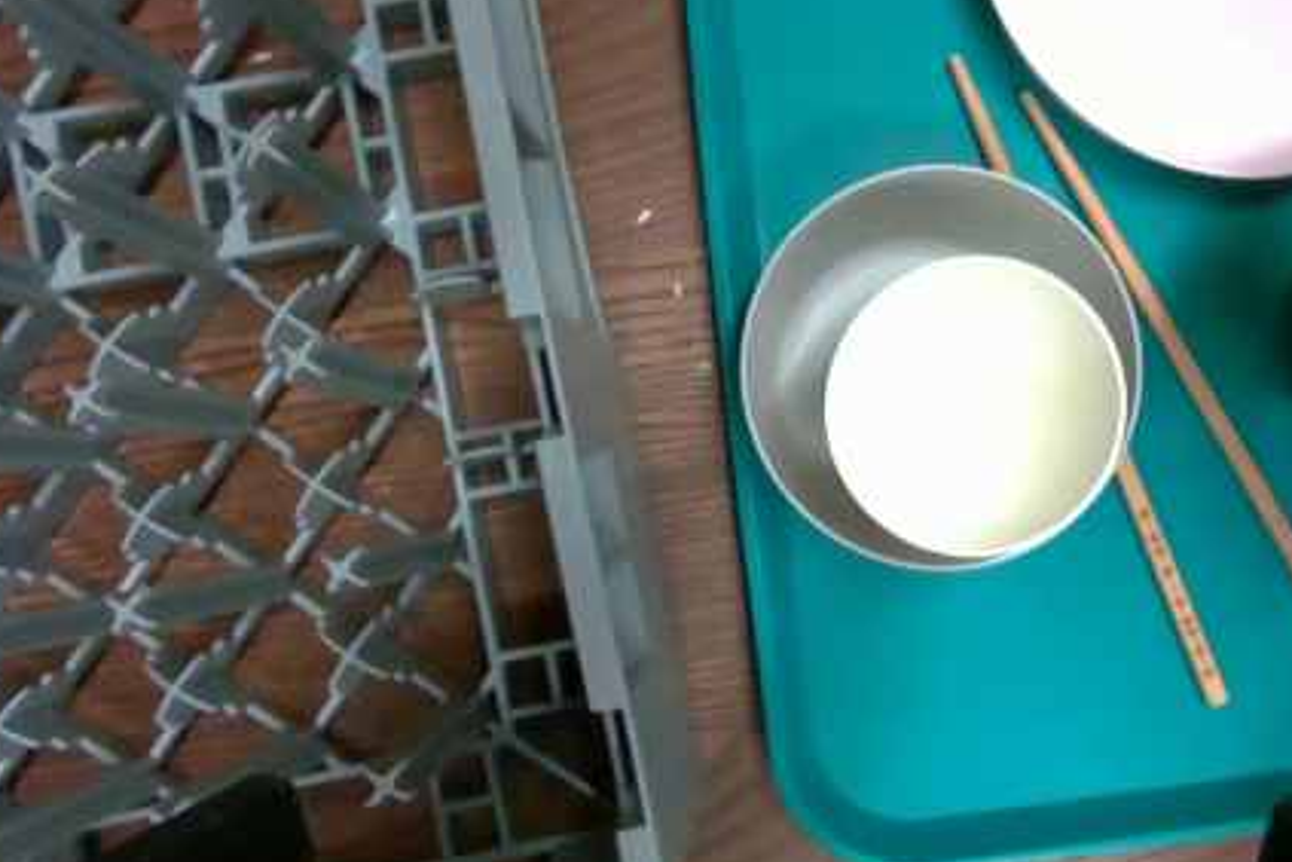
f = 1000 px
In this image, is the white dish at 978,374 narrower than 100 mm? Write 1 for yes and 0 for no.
1
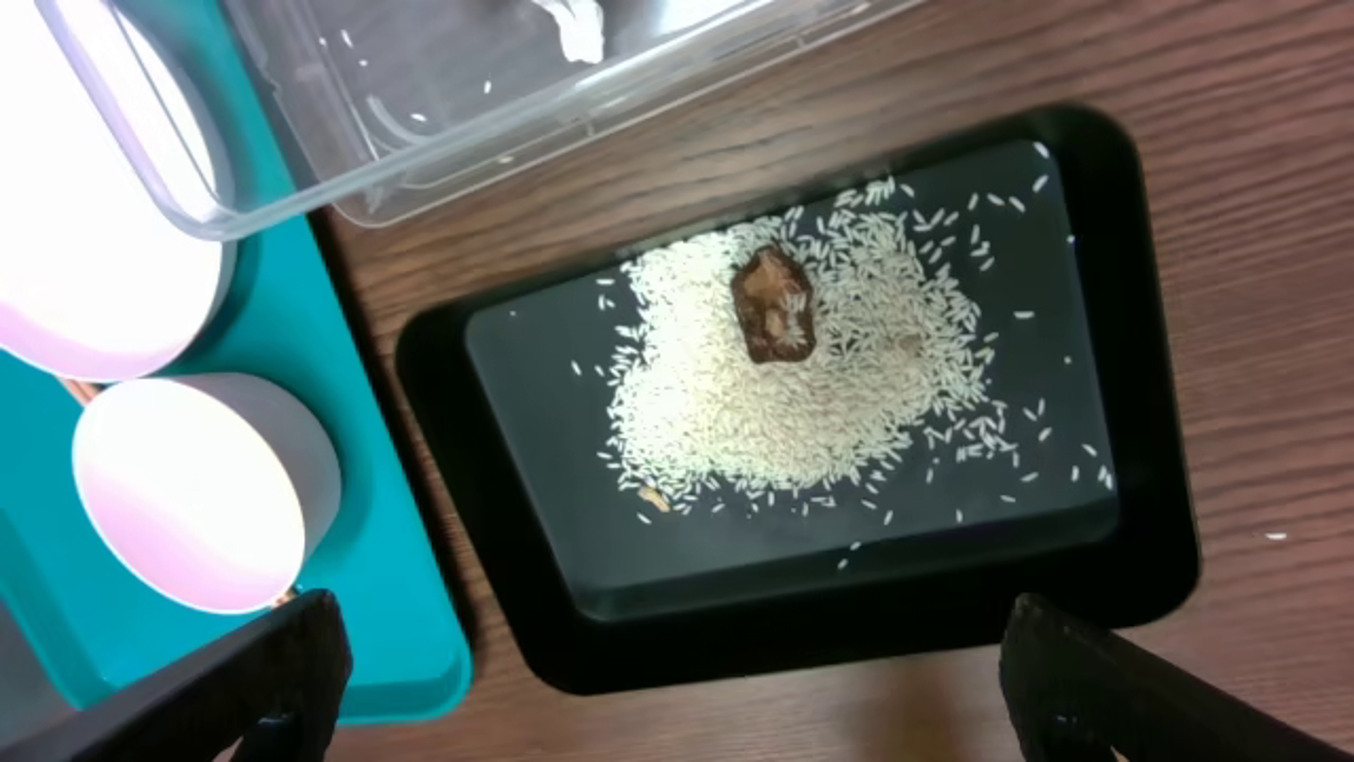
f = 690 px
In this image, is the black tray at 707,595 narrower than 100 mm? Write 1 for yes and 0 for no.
0
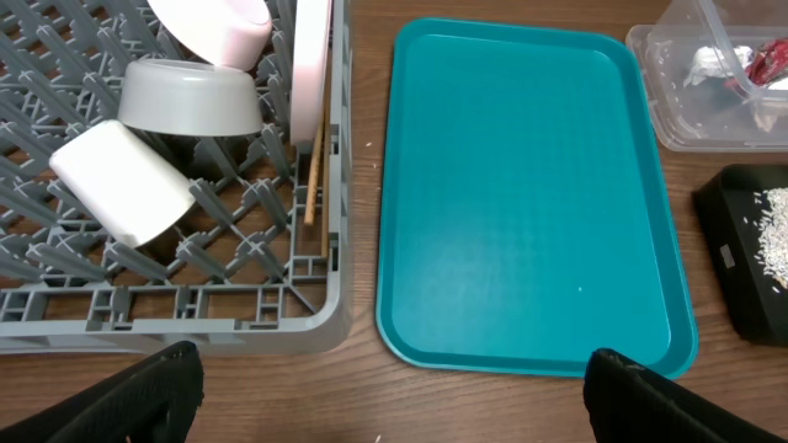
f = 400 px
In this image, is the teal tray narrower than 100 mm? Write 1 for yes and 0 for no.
0
